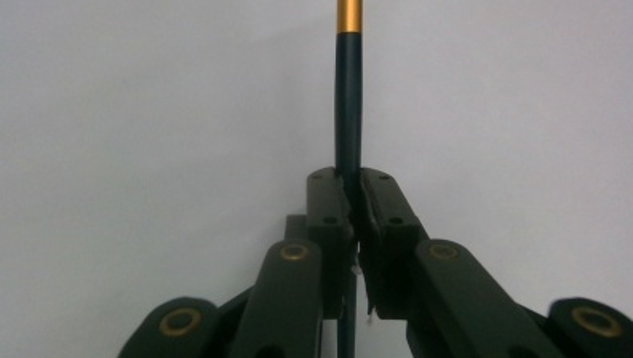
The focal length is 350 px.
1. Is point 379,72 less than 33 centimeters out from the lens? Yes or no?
yes
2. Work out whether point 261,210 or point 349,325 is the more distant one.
point 261,210
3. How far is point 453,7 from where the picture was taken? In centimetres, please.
16.7
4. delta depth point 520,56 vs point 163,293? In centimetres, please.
5.6
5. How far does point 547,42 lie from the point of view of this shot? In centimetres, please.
17.7
